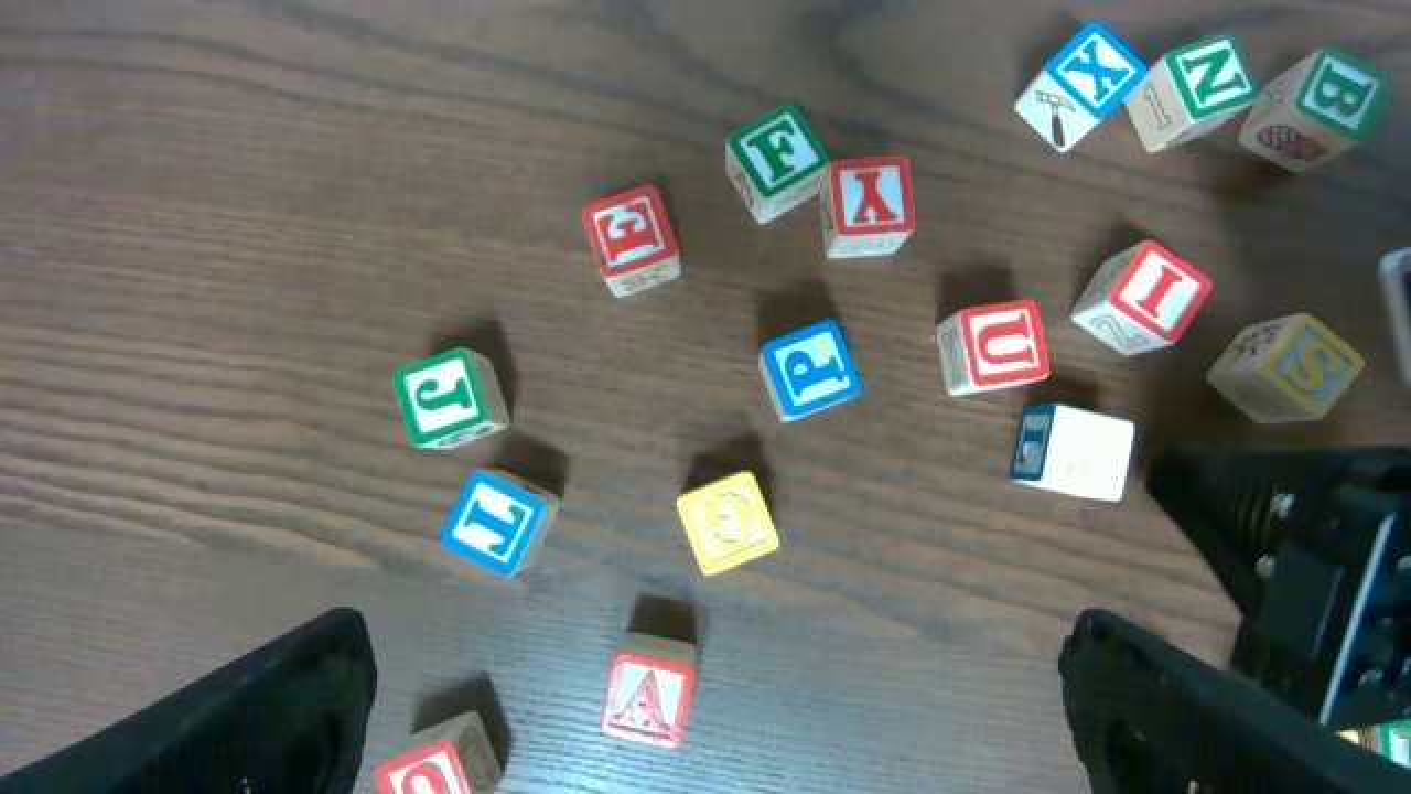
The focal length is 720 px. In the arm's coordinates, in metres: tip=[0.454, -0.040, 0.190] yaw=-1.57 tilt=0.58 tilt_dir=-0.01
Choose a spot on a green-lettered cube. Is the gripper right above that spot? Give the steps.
Green-lettered cube: at (448, 384)
Where the gripper would land: (700, 545)
Error right in the image: about -0.095 m
Error up in the image: about 0.057 m
Image right, in the arm's axes = (cos(yaw), sin(yaw)) = (cos(-1.57), sin(-1.57)) = (0.001, -1.000)
Image up, in the arm's axes = (-sin(yaw), cos(yaw)) = (1.000, 0.001)
Move = error right * image right + error up * image up = -0.095 * (0.001, -1.000) + 0.057 * (1.000, 0.001) = (0.057, 0.095) m
Target = tip + move = (0.454, -0.040) + (0.057, 0.095) = (0.511, 0.055) m
Length of the move = sqrt(0.057^2 + 0.095^2) = 0.111 m
Lined up (within 0.02 m)? 0.111 >= 0.02, so no
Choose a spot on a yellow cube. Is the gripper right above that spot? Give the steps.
Yellow cube: at (722, 508)
Where the gripper would land: (700, 545)
Error right in the image: about 0.007 m
Error up in the image: about 0.014 m
Image right, in the arm's axes = (cos(yaw), sin(yaw)) = (cos(-1.57), sin(-1.57)) = (0.001, -1.000)
Image up, in the arm's axes = (-sin(yaw), cos(yaw)) = (1.000, 0.001)
Move = error right * image right + error up * image up = 0.007 * (0.001, -1.000) + 0.014 * (1.000, 0.001) = (0.014, -0.007) m
Target = tip + move = (0.454, -0.040) + (0.014, -0.007) = (0.468, -0.047) m
Length of the move = sqrt(0.014^2 + (-0.007)^2) = 0.016 m
Lined up (within 0.02 m)? 0.016 < 0.02, so yes
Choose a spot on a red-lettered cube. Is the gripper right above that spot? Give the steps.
Red-lettered cube: at (625, 219)
Where the gripper would land: (700, 545)
Error right in the image: about -0.031 m
Error up in the image: about 0.122 m
Image right, in the arm's axes = (cos(yaw), sin(yaw)) = (cos(-1.57), sin(-1.57)) = (0.001, -1.000)
Image up, in the arm's axes = (-sin(yaw), cos(yaw)) = (1.000, 0.001)
Move = error right * image right + error up * image up = -0.031 * (0.001, -1.000) + 0.122 * (1.000, 0.001) = (0.122, 0.031) m
Target = tip + move = (0.454, -0.040) + (0.122, 0.031) = (0.576, -0.009) m
Length of the move = sqrt(0.122^2 + 0.031^2) = 0.126 m
Lined up (within 0.02 m)? 0.126 >= 0.02, so no
